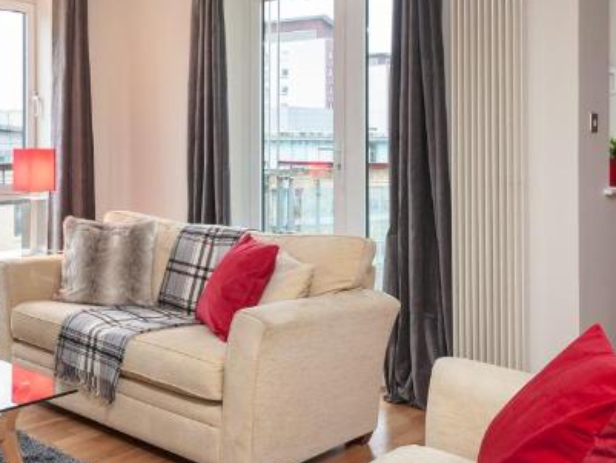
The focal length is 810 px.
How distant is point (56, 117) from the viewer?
5.12 metres

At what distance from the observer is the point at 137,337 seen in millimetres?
3221

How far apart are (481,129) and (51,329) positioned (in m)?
2.20

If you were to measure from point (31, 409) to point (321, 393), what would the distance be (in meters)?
1.43

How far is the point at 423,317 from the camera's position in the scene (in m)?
4.11

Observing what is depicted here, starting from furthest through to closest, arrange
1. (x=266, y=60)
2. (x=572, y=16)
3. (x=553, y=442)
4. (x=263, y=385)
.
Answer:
(x=266, y=60), (x=572, y=16), (x=263, y=385), (x=553, y=442)

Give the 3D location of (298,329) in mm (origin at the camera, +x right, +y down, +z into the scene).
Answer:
(-49, 348, 3005)

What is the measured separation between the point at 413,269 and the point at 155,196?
1966mm

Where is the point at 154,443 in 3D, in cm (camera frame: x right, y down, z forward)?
(-61, 83, 318)

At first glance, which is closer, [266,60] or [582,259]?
[582,259]

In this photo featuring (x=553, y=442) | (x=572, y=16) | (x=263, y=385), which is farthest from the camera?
(x=572, y=16)

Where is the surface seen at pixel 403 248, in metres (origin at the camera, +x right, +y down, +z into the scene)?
(0.44, 0.07, 4.20)

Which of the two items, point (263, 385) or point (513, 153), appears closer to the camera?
point (263, 385)

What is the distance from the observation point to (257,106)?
5102mm

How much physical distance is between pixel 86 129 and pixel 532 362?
2.96m

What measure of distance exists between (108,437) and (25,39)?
3.06 metres

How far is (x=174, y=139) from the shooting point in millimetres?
5208

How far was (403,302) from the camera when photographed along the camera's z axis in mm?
4212

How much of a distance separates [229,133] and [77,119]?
1.05 m

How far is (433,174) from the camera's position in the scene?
161 inches

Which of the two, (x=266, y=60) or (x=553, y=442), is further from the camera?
(x=266, y=60)

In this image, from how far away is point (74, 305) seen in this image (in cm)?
372

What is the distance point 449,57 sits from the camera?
161 inches
